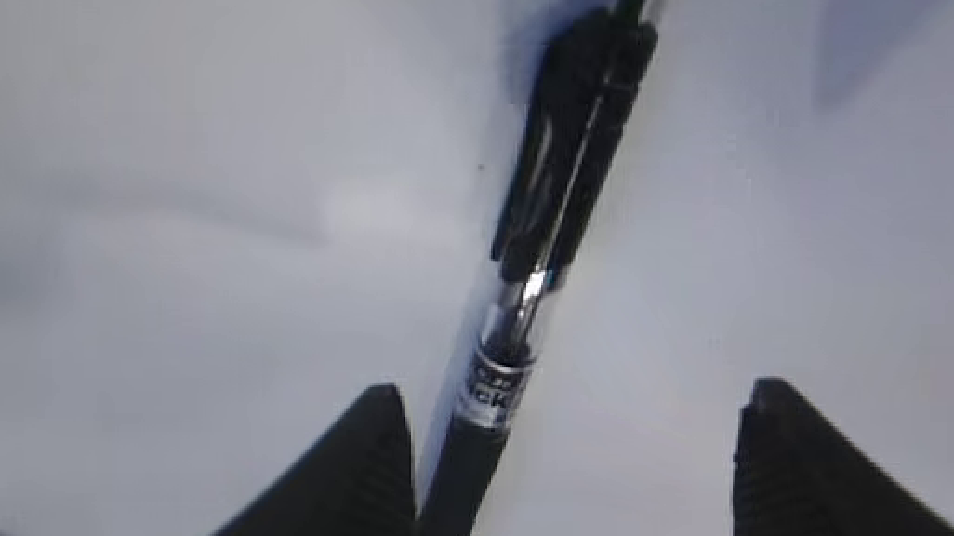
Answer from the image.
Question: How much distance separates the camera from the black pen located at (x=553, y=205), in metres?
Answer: It's about 0.151m away.

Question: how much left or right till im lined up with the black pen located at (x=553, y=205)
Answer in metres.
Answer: For the black pen located at (x=553, y=205): 0.002m to the left.

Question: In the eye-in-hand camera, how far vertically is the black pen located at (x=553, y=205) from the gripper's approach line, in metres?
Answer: Should be 0.012m up.

